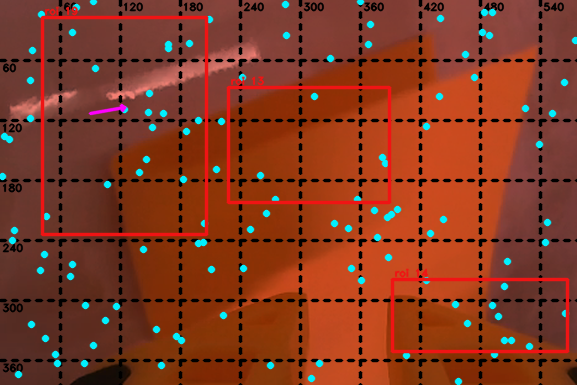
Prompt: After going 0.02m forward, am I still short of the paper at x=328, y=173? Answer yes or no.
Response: Yes

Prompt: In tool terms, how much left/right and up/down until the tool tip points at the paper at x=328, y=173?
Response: Left: 0.005m, up: 0.013m

